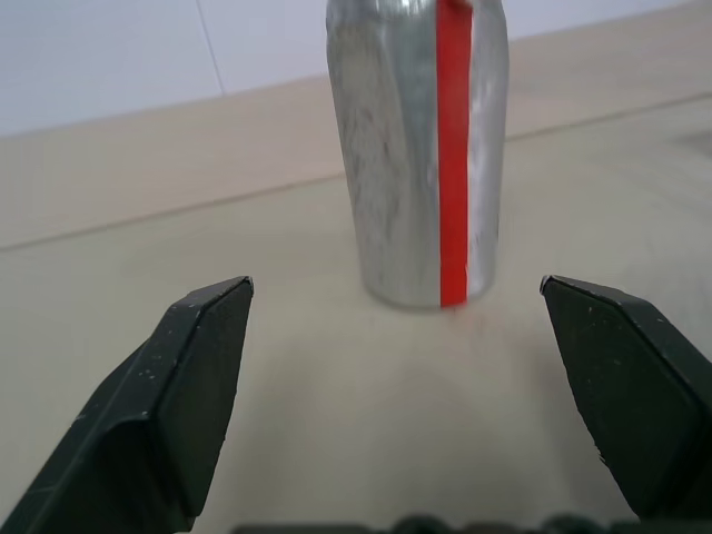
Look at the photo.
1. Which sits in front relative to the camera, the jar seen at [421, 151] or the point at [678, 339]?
the point at [678, 339]
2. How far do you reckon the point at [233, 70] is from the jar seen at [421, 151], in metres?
0.563 m
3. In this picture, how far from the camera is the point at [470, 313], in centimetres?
15.3 cm
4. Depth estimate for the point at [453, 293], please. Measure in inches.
6.1 in
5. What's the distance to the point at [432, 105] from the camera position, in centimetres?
12.2 cm
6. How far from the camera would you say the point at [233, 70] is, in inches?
23.8 in
